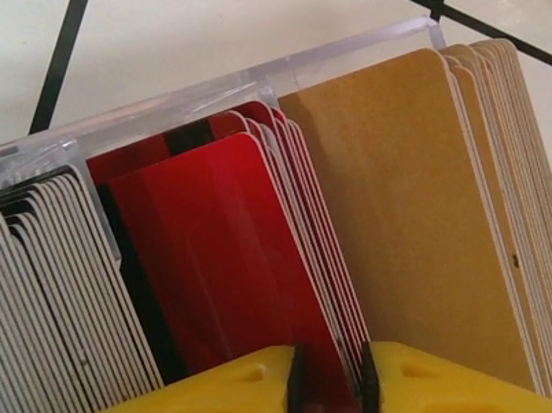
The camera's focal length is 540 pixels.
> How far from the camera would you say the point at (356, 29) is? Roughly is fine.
The point at (356, 29) sits 6 in from the camera.
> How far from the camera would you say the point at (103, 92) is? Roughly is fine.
The point at (103, 92) sits 5 in from the camera.
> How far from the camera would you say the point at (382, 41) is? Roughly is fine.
The point at (382, 41) sits 6 in from the camera.
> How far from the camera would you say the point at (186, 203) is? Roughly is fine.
The point at (186, 203) sits 3 in from the camera.
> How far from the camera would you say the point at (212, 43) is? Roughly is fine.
The point at (212, 43) sits 6 in from the camera.
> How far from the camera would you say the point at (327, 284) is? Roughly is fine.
The point at (327, 284) sits 3 in from the camera.
